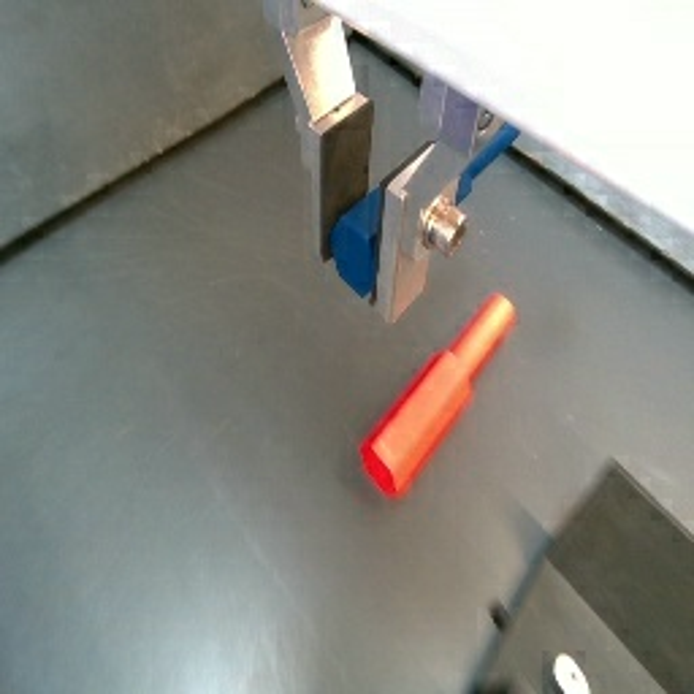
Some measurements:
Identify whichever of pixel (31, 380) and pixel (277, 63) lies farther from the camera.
pixel (277, 63)
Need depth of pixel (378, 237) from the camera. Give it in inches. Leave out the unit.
5.5
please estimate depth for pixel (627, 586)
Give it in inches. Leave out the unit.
6.3
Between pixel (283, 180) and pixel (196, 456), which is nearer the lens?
pixel (196, 456)
